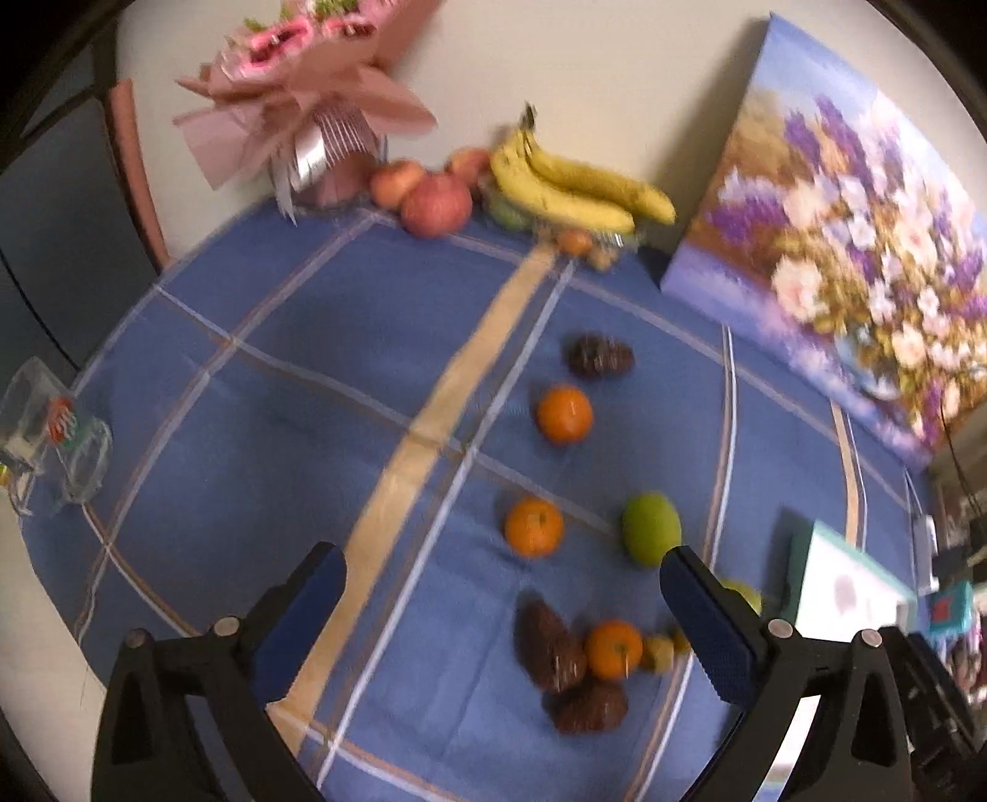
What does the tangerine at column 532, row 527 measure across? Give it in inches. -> 1.4
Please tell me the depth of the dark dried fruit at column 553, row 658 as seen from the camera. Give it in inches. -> 6.8
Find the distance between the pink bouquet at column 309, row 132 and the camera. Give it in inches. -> 9.1
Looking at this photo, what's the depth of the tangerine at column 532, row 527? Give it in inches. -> 8.2
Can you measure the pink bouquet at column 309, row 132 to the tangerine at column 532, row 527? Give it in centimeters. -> 38.1
